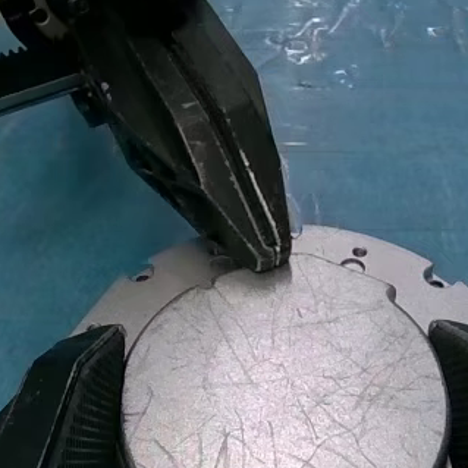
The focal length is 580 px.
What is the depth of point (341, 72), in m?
0.255
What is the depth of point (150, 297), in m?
0.110
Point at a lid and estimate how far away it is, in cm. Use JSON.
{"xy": [286, 404], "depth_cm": 9.0}
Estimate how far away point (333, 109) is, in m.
0.236
